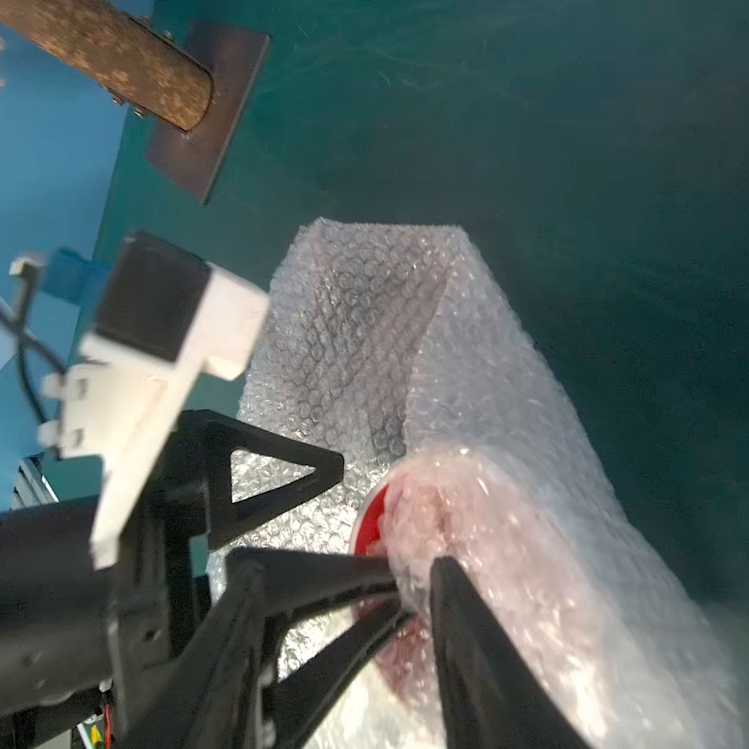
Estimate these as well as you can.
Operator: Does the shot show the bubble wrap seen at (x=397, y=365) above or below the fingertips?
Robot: In the shot, the bubble wrap seen at (x=397, y=365) is above the fingertips.
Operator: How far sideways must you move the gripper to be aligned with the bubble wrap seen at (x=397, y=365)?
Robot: For the bubble wrap seen at (x=397, y=365): 3.5 centimeters to the right.
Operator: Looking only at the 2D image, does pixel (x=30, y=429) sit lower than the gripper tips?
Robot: No.
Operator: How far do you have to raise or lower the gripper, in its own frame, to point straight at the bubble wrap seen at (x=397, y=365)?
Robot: For the arm to point straight at the bubble wrap seen at (x=397, y=365), its up/down shift in the end effector's frame is 2.1 centimeters down.
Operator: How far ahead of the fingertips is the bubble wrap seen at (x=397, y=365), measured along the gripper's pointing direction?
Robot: It's 15.6 centimeters.
